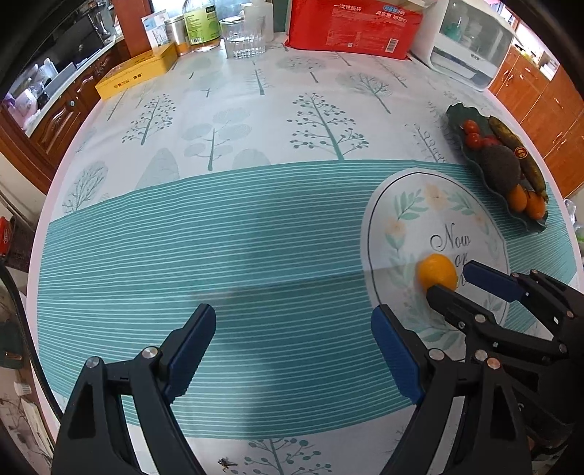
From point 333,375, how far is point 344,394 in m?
0.018

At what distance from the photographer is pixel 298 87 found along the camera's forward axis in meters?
0.253

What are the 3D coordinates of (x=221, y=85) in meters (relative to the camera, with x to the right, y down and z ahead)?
(-0.103, -0.240, 0.258)

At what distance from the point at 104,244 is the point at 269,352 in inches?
7.49

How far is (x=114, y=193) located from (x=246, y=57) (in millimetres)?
332

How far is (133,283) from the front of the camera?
15.8 cm

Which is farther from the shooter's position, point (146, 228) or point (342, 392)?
point (146, 228)

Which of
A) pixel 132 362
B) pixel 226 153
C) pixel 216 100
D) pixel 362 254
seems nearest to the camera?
pixel 132 362

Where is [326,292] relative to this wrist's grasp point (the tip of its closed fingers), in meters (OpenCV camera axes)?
(0.027, -0.002, 0.031)

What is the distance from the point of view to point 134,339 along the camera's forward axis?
0.466ft

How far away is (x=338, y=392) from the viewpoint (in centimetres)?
13.6

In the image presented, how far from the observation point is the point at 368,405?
13.1 centimetres

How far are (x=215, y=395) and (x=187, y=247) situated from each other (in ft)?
0.388

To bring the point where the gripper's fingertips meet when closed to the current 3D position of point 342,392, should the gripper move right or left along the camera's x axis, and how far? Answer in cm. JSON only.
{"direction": "right", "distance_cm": 3.8}

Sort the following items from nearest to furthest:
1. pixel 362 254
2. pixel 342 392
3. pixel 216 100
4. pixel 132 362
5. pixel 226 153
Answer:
pixel 132 362
pixel 342 392
pixel 362 254
pixel 226 153
pixel 216 100

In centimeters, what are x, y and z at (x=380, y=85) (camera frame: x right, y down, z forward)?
(14.4, -26.1, 27.0)

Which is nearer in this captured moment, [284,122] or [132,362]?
[132,362]

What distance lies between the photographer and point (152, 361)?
2.52 inches

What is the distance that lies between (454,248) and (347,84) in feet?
0.890

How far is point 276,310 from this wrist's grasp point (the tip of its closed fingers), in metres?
0.029

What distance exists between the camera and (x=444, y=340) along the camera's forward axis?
5.77 inches

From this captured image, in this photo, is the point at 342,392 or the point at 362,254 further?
the point at 362,254

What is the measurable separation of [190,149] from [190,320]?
0.190 metres

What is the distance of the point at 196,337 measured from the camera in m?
0.090

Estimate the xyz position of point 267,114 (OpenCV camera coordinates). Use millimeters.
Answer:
(-27, -156, 229)

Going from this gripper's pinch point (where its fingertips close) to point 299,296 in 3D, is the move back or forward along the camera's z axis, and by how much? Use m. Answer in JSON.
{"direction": "forward", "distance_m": 0.029}

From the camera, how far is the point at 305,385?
0.451 feet
